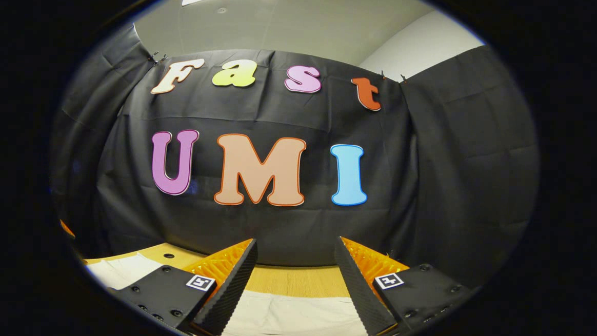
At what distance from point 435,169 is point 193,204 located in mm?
1210

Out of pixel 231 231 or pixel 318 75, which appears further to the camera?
pixel 318 75

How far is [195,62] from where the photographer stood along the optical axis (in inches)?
23.69

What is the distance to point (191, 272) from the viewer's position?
70 millimetres

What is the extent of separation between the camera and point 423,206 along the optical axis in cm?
70.3

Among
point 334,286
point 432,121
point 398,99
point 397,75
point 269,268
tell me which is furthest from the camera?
point 397,75

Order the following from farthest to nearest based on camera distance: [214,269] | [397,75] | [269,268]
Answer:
[397,75], [269,268], [214,269]

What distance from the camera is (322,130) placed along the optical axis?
2.210 ft

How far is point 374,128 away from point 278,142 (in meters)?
0.50

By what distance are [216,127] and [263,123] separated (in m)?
0.20

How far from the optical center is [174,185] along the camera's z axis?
21.22 inches

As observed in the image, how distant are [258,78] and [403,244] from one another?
124.7 cm

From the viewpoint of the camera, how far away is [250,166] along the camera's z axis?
1.948 feet

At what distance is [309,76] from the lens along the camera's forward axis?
709 mm

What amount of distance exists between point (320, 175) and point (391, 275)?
1.923ft

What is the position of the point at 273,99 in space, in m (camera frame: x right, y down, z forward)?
(-0.110, -0.338, 0.654)

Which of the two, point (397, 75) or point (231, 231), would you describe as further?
point (397, 75)

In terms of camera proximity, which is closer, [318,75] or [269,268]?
[269,268]

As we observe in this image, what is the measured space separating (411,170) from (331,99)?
62.2cm

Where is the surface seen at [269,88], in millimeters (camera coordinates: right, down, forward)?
(-131, -414, 662)

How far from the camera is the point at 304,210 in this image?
618 mm

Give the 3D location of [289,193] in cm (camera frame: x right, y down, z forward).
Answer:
(-3.4, 11.0, 61.2)

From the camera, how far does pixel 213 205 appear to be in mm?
572
